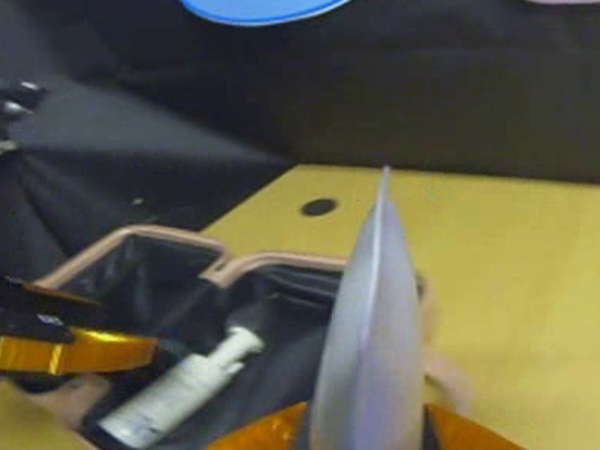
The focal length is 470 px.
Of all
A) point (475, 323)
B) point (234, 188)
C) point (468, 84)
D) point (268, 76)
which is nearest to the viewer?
point (475, 323)

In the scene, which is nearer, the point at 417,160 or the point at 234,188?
the point at 417,160

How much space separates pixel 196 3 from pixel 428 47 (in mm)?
309

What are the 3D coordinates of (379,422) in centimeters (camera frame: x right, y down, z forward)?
(1.7, 5.0, 9.5)

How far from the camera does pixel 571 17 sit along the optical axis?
0.375m

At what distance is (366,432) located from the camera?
94 mm

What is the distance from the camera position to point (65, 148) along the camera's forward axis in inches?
27.59

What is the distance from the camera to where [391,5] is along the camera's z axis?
0.471 m

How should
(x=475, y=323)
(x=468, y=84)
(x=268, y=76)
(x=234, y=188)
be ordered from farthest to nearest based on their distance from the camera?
(x=234, y=188) > (x=268, y=76) > (x=468, y=84) > (x=475, y=323)

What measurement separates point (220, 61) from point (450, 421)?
2.015 feet

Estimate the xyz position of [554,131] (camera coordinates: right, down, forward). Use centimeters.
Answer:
(30.4, -13.5, 50.0)

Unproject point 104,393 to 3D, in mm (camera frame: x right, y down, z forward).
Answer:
(-184, 168, 373)

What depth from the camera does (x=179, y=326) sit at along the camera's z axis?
1.439ft

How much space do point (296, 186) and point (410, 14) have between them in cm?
37.2

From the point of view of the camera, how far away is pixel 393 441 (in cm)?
9.6

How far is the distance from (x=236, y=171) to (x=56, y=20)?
439mm

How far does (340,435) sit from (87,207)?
2.691ft

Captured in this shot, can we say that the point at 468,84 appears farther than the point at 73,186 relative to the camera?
No

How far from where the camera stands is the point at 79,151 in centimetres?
71.1

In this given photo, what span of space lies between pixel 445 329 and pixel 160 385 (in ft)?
0.894

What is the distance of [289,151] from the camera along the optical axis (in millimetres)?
759

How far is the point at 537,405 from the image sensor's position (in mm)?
310
